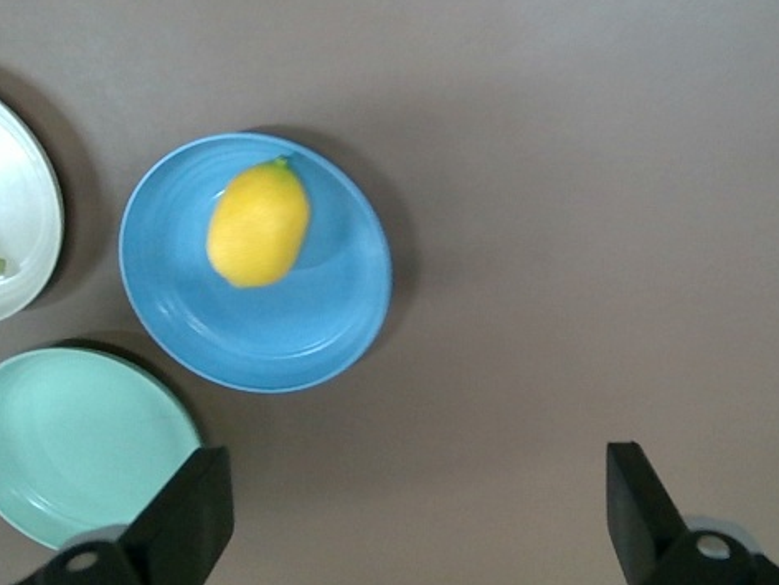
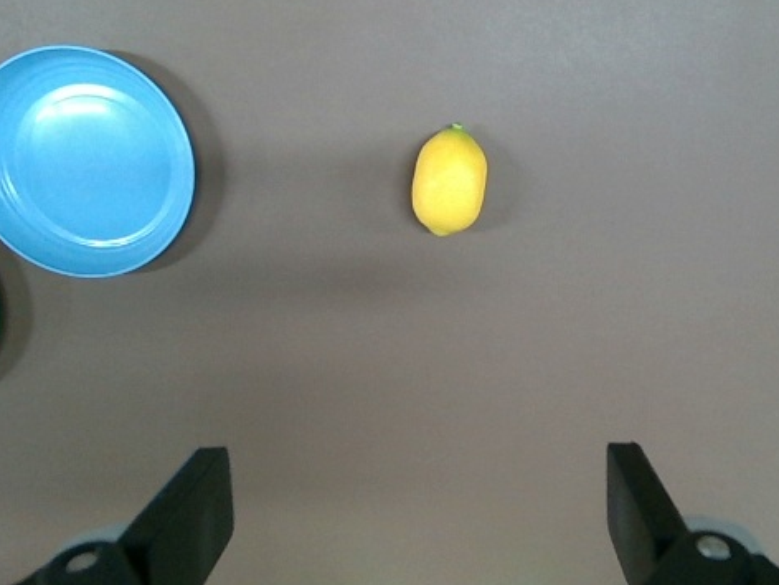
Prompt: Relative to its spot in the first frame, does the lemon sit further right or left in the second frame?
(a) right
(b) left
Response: a

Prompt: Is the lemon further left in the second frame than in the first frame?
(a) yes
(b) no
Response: b

